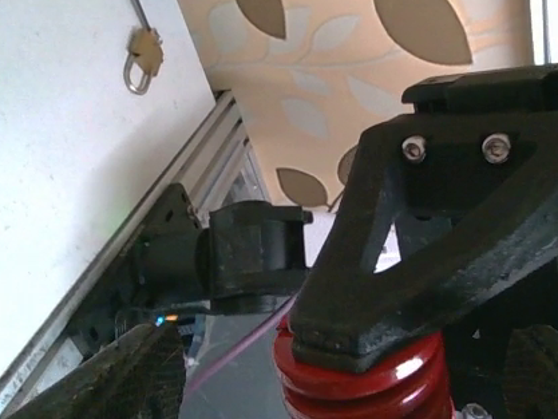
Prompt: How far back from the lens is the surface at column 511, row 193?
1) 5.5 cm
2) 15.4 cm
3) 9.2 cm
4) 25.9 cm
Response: 3)

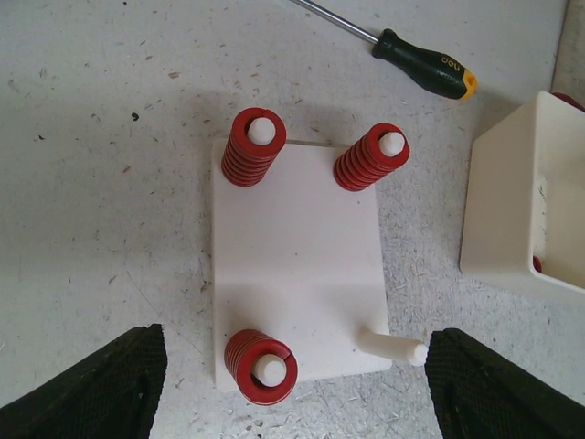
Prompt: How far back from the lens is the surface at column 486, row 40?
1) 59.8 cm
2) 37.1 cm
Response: 2)

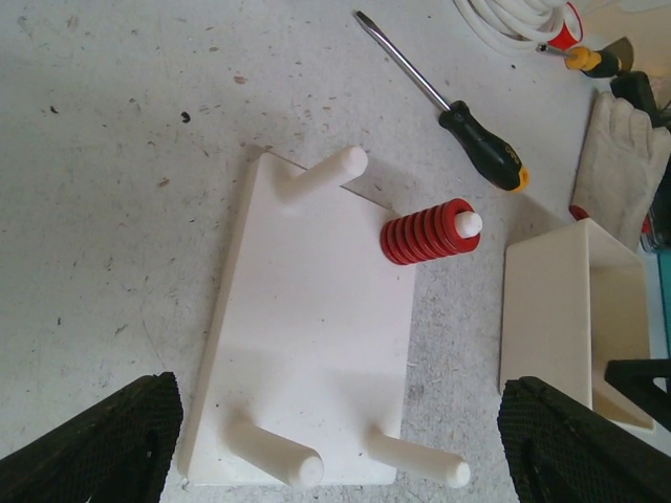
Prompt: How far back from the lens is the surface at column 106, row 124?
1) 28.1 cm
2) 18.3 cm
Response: 2)

